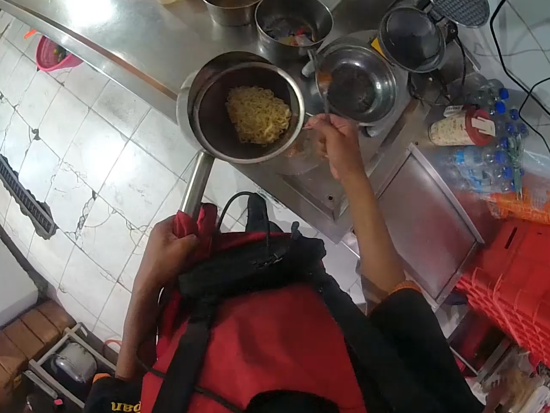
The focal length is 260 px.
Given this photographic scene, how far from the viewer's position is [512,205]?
0.522m

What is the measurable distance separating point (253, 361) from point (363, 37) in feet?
2.215

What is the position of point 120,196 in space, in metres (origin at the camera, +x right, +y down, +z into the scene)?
(-0.917, -0.071, 1.371)

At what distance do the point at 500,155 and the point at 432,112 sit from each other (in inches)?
9.05

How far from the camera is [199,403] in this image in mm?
169

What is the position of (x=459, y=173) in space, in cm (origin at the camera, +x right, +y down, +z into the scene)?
(55.0, -10.5, 63.8)

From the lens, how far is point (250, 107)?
0.447m

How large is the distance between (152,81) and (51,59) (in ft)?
4.139

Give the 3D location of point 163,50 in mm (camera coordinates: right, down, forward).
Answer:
(-282, -410, 550)

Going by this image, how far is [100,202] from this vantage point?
4.476ft

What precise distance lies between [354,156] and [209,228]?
263 millimetres

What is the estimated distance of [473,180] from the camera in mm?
605

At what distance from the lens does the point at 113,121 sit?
1.318m

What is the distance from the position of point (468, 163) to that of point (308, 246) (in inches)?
21.20

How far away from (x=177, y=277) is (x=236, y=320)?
0.428 ft

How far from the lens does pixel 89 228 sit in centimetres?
138.7

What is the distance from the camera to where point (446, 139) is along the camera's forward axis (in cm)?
55.0

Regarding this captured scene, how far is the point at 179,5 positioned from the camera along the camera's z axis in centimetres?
52.9
